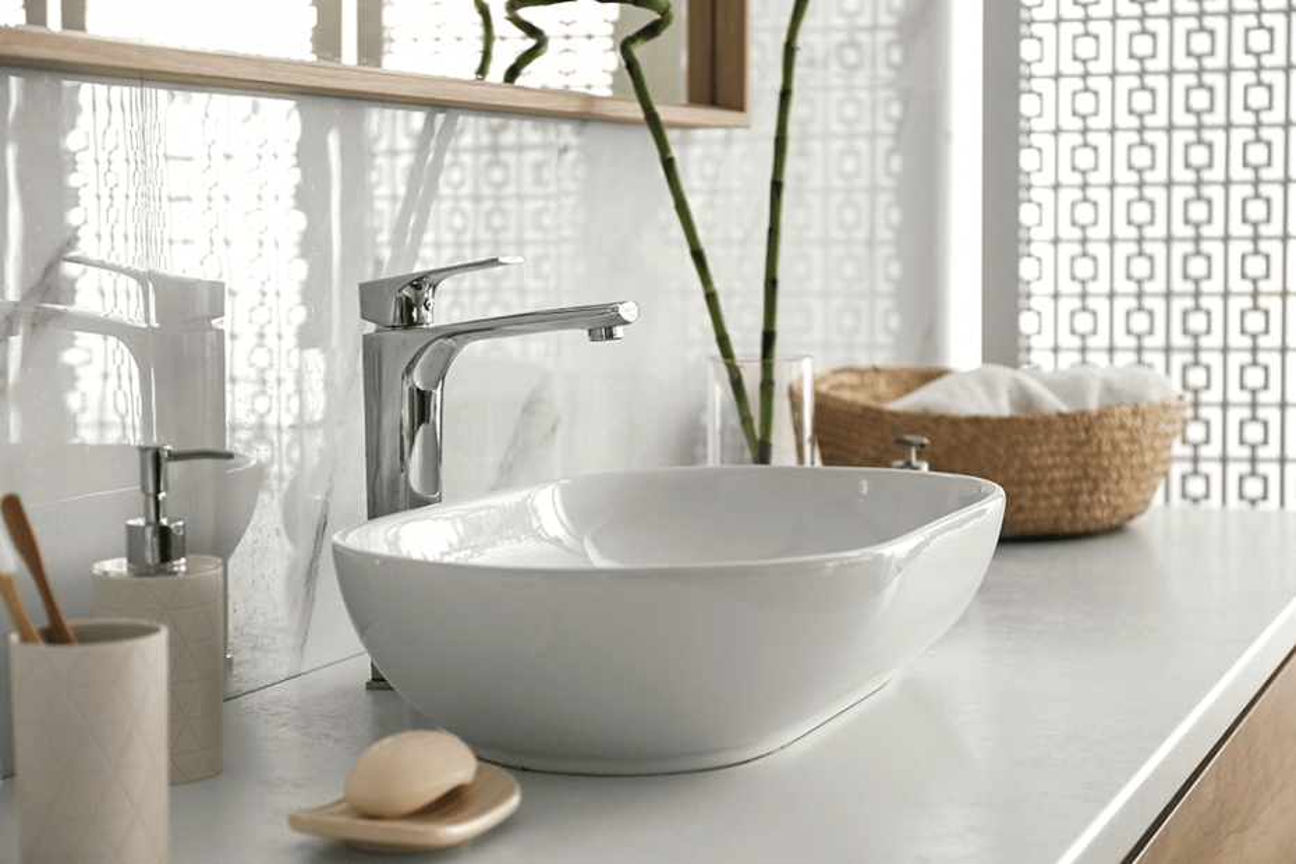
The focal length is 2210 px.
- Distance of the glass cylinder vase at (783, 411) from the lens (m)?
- approx. 1.830 m
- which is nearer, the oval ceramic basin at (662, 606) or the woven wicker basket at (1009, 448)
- the oval ceramic basin
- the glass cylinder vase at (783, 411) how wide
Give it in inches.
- approx. 3.7 in
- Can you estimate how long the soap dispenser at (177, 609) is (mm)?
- approx. 191 mm
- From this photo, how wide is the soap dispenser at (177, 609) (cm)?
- approx. 7.4 cm
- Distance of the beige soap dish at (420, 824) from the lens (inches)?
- approx. 45.9 in
